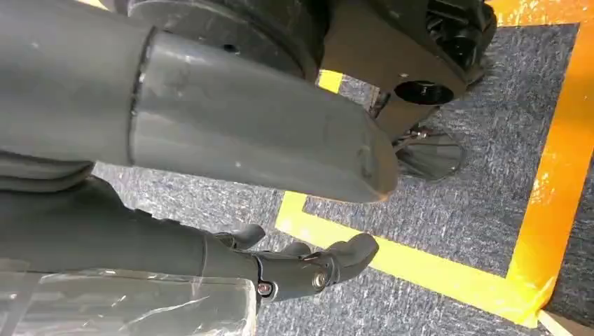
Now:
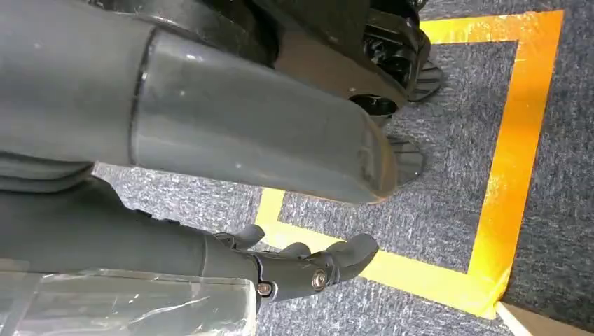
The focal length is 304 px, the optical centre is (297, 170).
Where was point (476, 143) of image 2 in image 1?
[523, 137]
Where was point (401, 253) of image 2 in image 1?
[433, 251]
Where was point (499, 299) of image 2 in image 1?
[542, 308]
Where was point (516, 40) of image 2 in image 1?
[577, 23]
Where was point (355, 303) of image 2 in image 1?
[381, 300]
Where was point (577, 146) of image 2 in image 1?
out of view
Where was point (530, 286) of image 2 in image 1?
[579, 296]
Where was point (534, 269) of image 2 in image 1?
[585, 277]
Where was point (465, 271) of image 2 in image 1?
[504, 275]
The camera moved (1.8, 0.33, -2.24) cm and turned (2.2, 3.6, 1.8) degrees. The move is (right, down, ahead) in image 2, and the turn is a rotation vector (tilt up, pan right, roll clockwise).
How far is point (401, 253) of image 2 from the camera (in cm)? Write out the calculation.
Match in image 1: (433, 251)
Lens distortion: small
Corrected for the turn = (433, 251) rotated by (-2.2, -3.6, -1.8) degrees = (415, 257)
Parallax in x = 415 - 401 = 14 px
Pixels from centre = 415 - 297 = 118 px
Depth = (focal length × move right - pixels from centre × move ahead) / parallax = (304 × 1.8 - 118 × (-2.24)) / 14 = (547.2 - (-264.32)) / 14 = 811.52 / 14 = 58.0 cm
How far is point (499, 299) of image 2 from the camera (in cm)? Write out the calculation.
Match in image 1: (542, 308)
Lens distortion: small
Corrected for the turn = (542, 308) rotated by (-2.2, -3.6, -1.8) degrees = (520, 308)
Parallax in x = 520 - 499 = 21 px
Pixels from centre = 520 - 297 = 223 px
Depth = (focal length × move right - pixels from centre × move ahead) / parallax = (304 × 1.8 - 223 × (-2.24)) / 21 = (547.2 - (-499.52)) / 21 = 1046.72 / 21 = 49.8 cm
